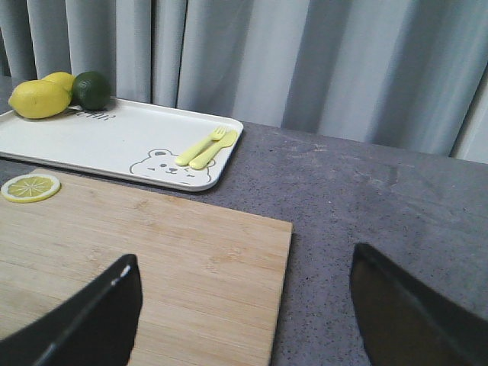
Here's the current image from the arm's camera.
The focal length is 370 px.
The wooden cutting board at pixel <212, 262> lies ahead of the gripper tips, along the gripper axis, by 208 mm.
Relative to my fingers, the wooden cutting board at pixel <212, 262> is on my left.
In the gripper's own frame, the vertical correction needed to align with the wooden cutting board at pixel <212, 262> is 134 mm down.
